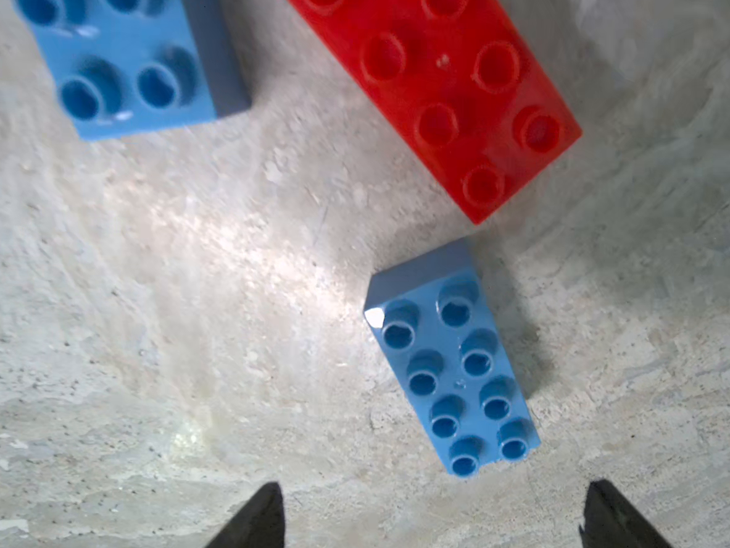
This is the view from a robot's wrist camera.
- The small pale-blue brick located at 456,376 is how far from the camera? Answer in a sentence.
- The picture puts the small pale-blue brick located at 456,376 at a depth of 11.5 cm.
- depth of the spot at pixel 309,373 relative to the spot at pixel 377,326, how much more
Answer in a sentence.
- The front-to-back separation from the spot at pixel 377,326 back to the spot at pixel 309,373 is 3.4 cm.
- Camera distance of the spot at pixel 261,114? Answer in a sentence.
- Along the camera's viewing axis, the spot at pixel 261,114 is 11.2 cm out.
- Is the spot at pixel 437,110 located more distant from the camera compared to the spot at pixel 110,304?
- no
